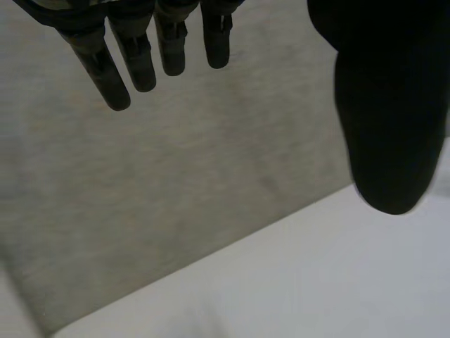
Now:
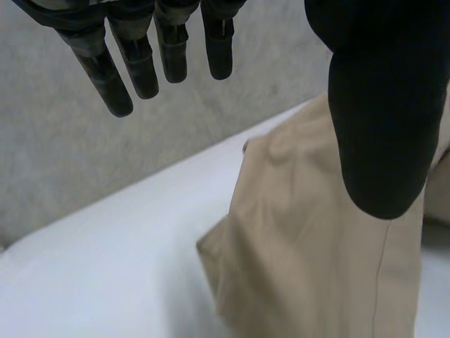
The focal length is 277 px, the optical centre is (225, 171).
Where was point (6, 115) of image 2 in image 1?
[70, 195]
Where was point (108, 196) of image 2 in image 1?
[158, 280]
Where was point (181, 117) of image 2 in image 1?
[236, 196]
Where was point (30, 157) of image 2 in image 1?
[86, 237]
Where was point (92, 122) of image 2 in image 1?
[150, 201]
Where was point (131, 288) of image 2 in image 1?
out of view
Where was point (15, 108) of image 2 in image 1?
[80, 188]
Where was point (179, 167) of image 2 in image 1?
[234, 249]
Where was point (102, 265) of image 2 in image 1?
out of view
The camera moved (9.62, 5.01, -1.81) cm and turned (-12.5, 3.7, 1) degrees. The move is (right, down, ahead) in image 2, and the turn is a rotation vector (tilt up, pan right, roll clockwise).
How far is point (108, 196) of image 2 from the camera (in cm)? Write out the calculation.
In image 1: (158, 280)
Lens distortion: small
Corrected for the turn = (158, 280) rotated by (12.5, -3.7, -1) degrees = (145, 217)
Shift in x = 145 - 108 = 37 px
Pixels from centre = 145 - 225 = -80 px
Depth = (focal length · move right - pixels from centre · move ahead) / shift = (277 · 9.62 - (-80) · (-1.81)) / 37 = (2664.74 - 144.8) / 37 = 2519.94 / 37 = 68.1 cm
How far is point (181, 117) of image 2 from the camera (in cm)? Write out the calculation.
In image 1: (236, 196)
Lens distortion: small
Corrected for the turn = (236, 196) rotated by (12.5, -3.7, -1) degrees = (218, 135)
Shift in x = 218 - 181 = 37 px
Pixels from centre = 218 - 225 = -7 px
Depth = (focal length · move right - pixels from centre · move ahead) / shift = (277 · 9.62 - (-7) · (-1.81)) / 37 = (2664.74 - 12.67) / 37 = 2652.07 / 37 = 71.7 cm
